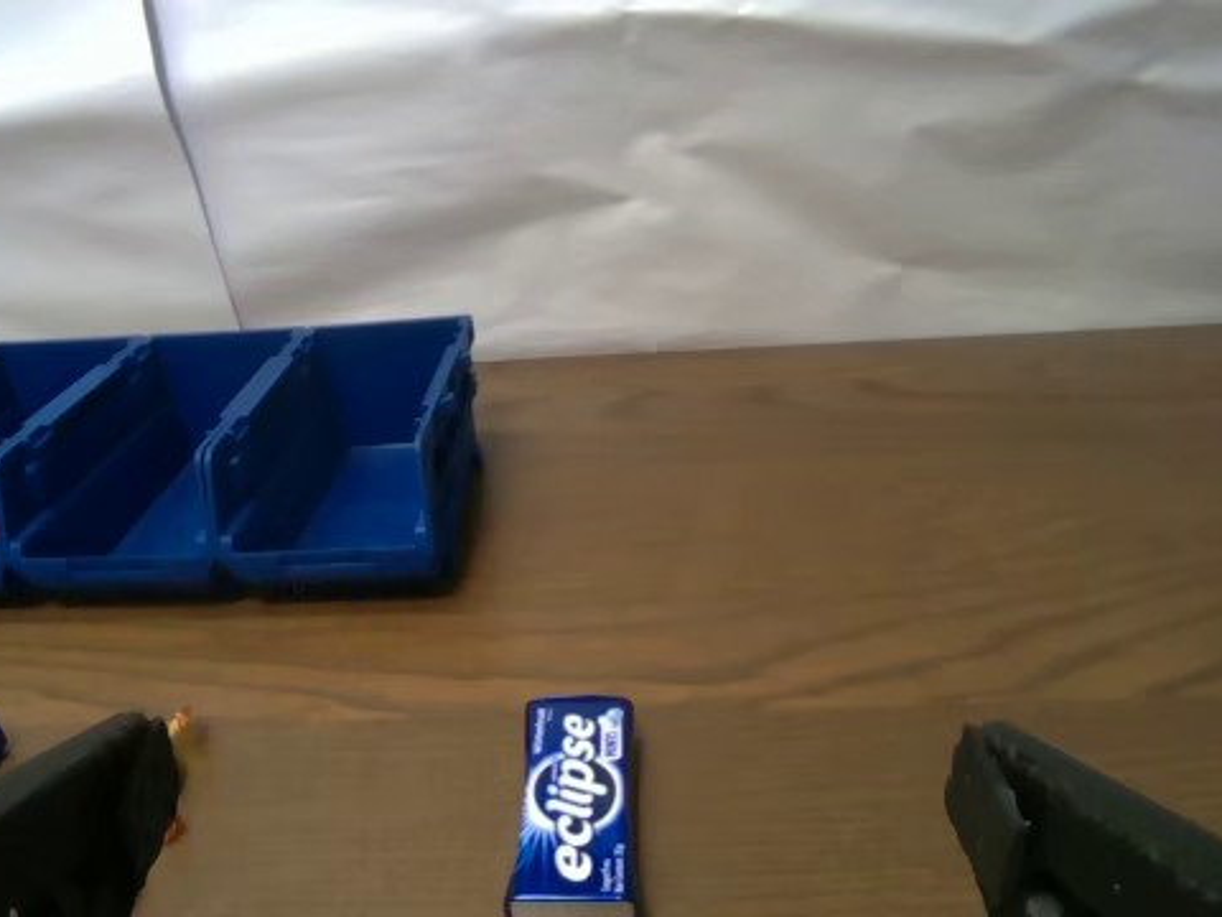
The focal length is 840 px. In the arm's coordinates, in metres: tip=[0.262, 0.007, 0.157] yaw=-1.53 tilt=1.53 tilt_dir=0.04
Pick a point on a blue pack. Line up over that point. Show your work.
Blue pack: at (579, 857)
Going straight down, the gripper lands: below the image
Offset right in the image: about -0.011 m
Offset up in the image: about 0.078 m
Image right, in the arm's axes = (cos(yaw), sin(yaw)) = (cos(-1.53), sin(-1.53)) = (0.041, -0.999)
Image up, in the arm's axes = (-sin(yaw), cos(yaw)) = (0.999, 0.041)
Move = offset right * image right + offset up * image up = -0.011 * (0.041, -0.999) + 0.078 * (0.999, 0.041) = (0.077, 0.014) m
Target = tip + move = (0.262, 0.007) + (0.077, 0.014) = (0.339, 0.021) m
Distance to move = sqrt(0.077^2 + 0.014^2) = 0.078 m
Lined up already (within 0.02 m)? 0.078 >= 0.02, so no
